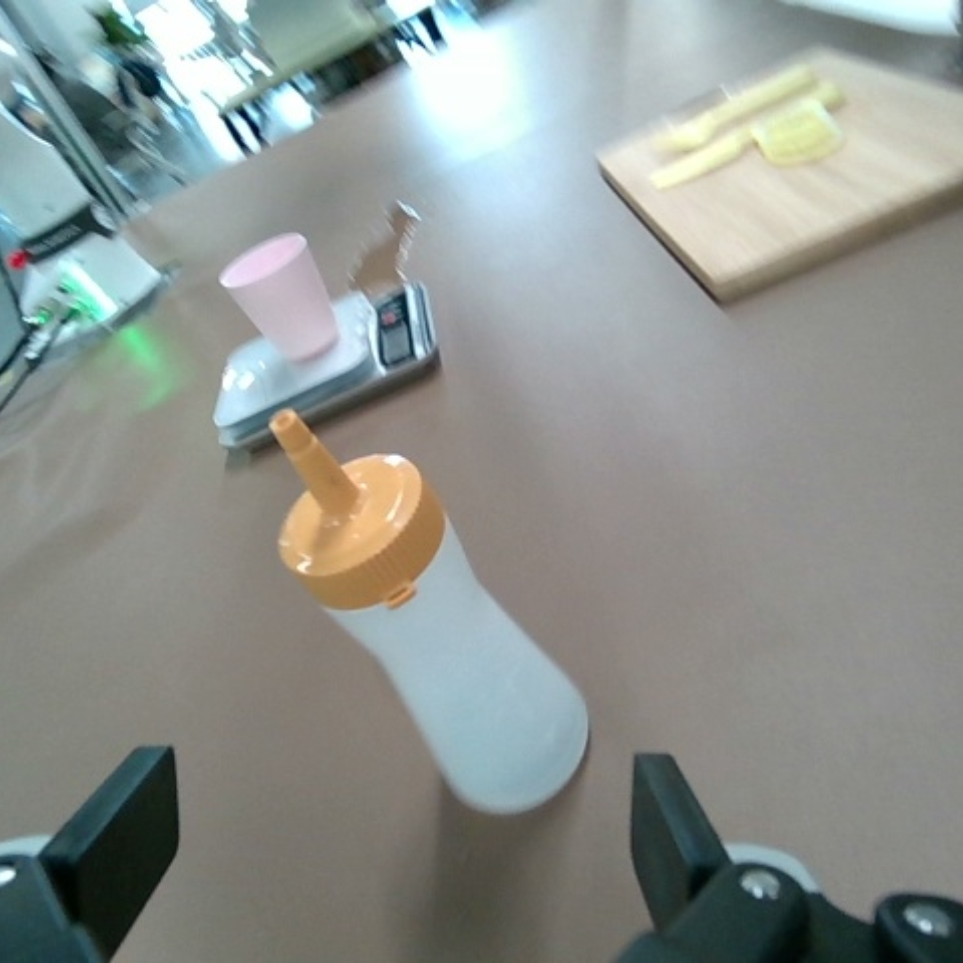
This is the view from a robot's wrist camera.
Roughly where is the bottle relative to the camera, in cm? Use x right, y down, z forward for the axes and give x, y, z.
[-2.8, 1.8, 23.7]
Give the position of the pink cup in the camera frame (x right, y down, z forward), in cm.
[-14.8, -15.9, 60.3]
